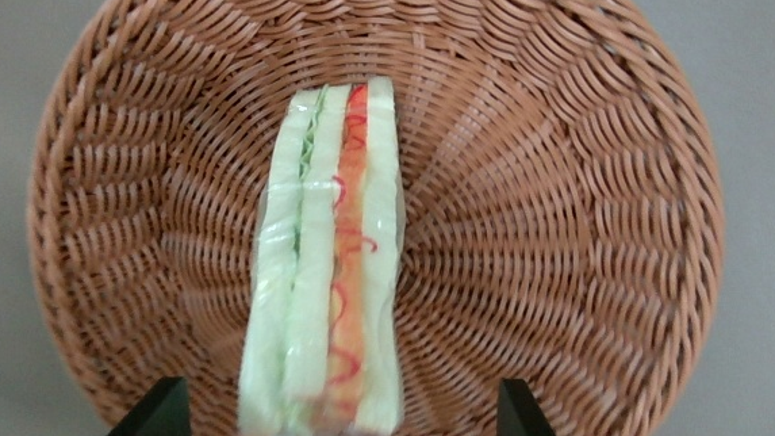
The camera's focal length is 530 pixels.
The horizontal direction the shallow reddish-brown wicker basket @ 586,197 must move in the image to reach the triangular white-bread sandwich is left.
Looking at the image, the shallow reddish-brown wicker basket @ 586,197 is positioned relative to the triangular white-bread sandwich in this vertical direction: up.
